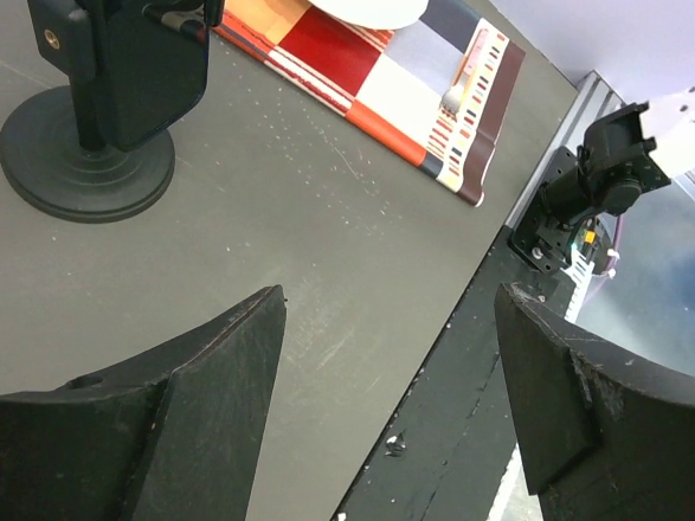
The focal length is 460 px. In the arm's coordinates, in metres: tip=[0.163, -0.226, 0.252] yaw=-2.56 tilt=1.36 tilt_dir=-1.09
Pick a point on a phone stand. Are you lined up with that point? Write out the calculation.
Phone stand: pixel (59, 165)
Going straight down, the gripper lands at: (251, 392)
Gap right in the picture ≈ -0.158 m
Gap up in the picture ≈ 0.140 m
Picture right, in the arm's axes = (cos(yaw), sin(yaw)) = (cos(-2.56), sin(-2.56)) = (-0.836, -0.549)
Picture up, in the arm's axes = (-sin(yaw), cos(yaw)) = (0.549, -0.836)
Move = gap right × picture right + gap up × picture up = -0.158 × (-0.836, -0.549) + 0.140 × (0.549, -0.836) = (0.209, -0.030) m
New position = tip + move = (0.163, -0.226) + (0.209, -0.030) = (0.372, -0.256) m
Distance to move = √(0.209² + (-0.030)²) = 0.211 m
Lined up (within 0.02 m)? 0.211 ≥ 0.02, so no
